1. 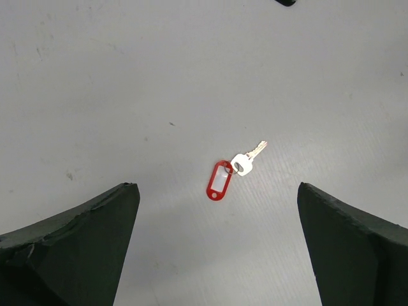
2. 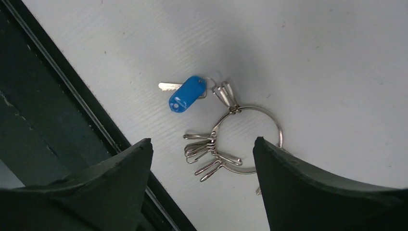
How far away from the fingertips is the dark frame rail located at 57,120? ~7.9 inches
